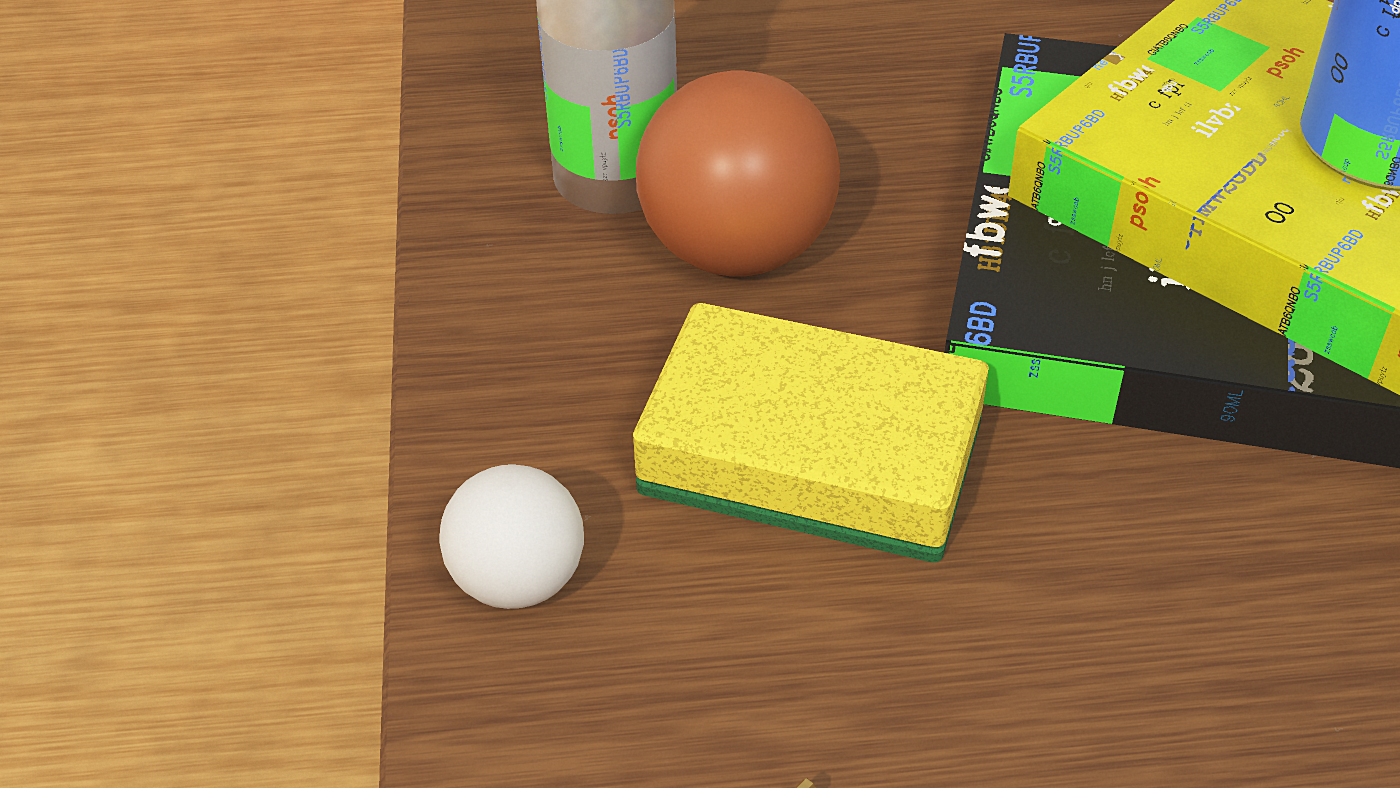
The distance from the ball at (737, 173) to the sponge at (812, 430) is 8.9 cm.
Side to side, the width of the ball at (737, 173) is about 6.5 cm.
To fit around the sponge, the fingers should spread 6.4 cm.
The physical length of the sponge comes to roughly 9.4 cm.
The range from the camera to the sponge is 50.0 cm.
